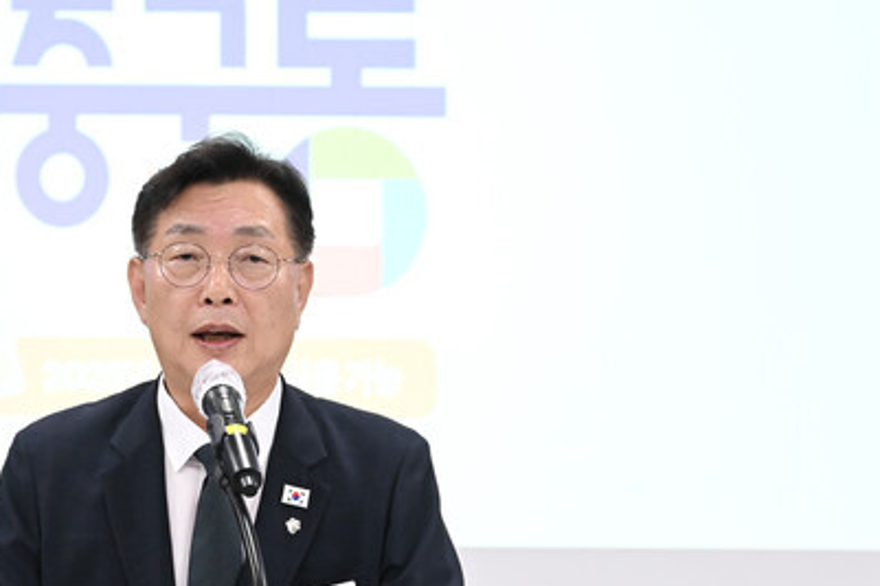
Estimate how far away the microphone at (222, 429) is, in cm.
199.1
